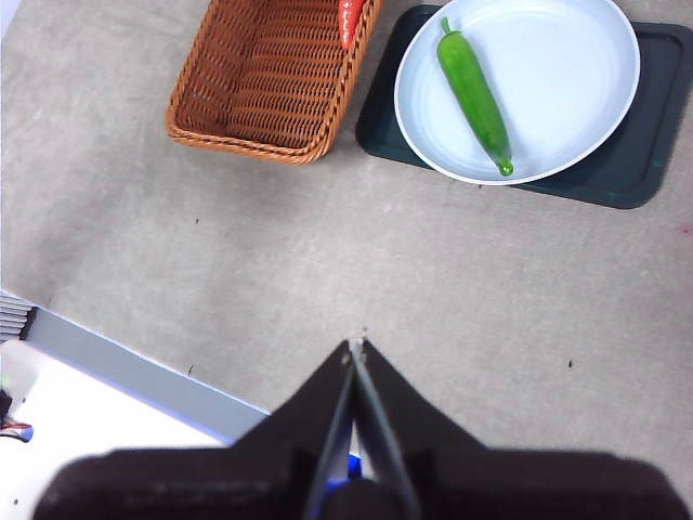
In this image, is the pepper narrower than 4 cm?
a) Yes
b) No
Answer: a
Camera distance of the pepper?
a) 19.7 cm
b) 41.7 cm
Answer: b
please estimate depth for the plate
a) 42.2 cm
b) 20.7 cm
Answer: a
